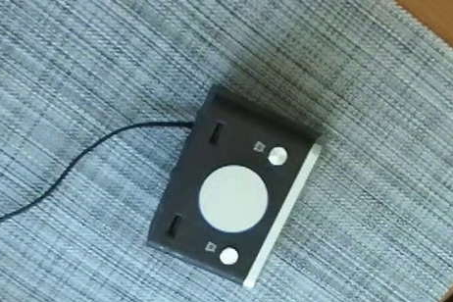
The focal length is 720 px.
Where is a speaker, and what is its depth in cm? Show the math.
Position in the image: (234, 194)
Opposite edges: (198, 265), (268, 110)
Apparent span = sqrt((268 - 198)^2 + (265 - 110)^2) = 170 px
Real span: about 9.9 cm
Depth = focal length * real span / apparent span = 720 * 9.9 / 170 = 41.9 cm
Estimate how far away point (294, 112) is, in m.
0.46
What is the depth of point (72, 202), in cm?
47.9
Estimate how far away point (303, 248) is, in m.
0.49
